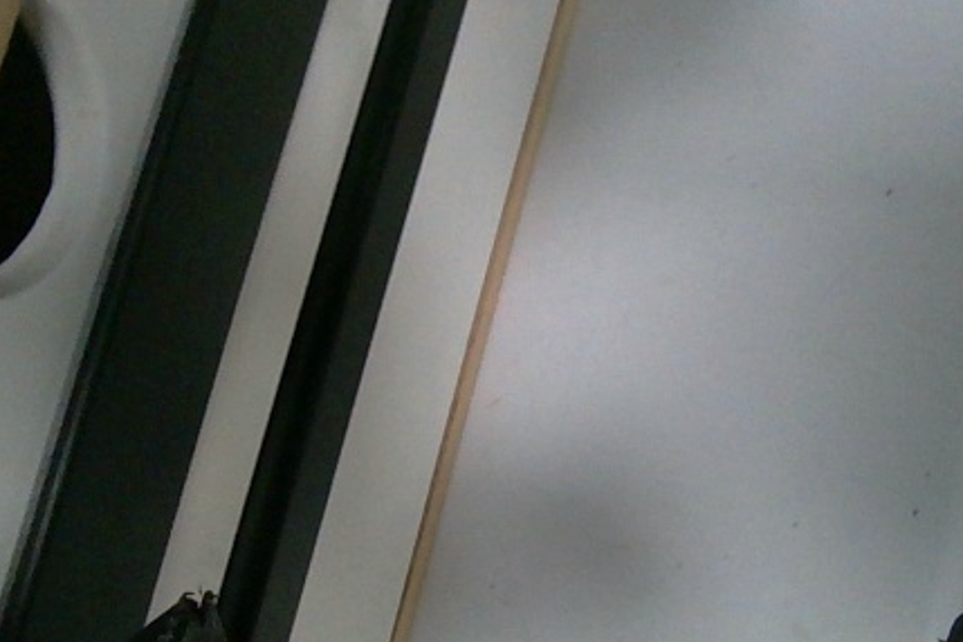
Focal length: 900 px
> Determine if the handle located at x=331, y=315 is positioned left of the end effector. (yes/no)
yes
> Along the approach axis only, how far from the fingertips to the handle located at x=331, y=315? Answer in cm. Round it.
7
